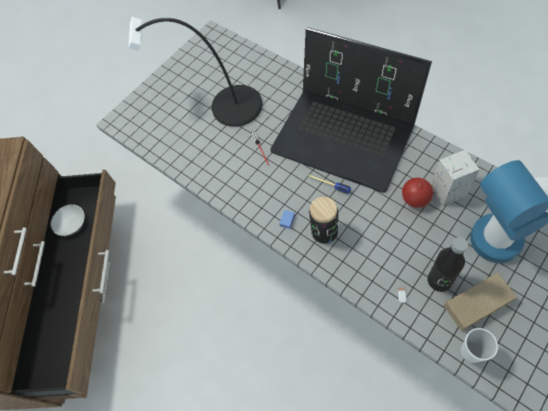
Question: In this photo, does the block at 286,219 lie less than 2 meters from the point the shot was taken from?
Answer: Yes

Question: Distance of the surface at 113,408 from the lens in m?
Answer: 1.795 meters

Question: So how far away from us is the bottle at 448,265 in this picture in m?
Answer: 1.060 meters

